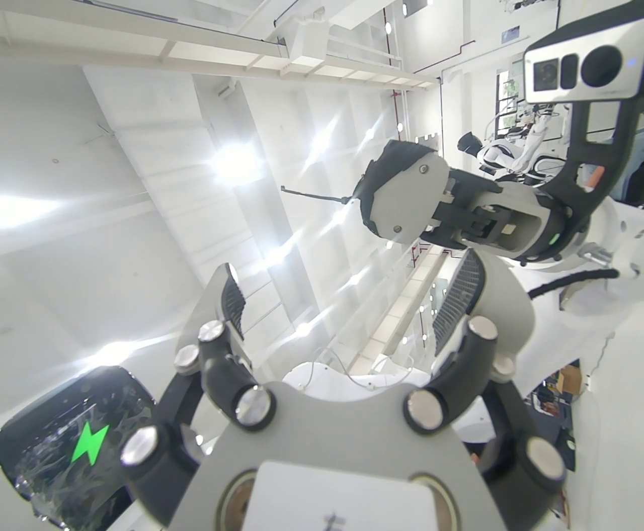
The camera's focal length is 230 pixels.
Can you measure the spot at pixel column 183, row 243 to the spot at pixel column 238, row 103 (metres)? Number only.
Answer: 2.11
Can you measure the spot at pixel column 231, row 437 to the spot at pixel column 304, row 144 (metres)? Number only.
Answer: 4.49
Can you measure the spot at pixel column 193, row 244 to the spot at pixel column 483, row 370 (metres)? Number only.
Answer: 3.05
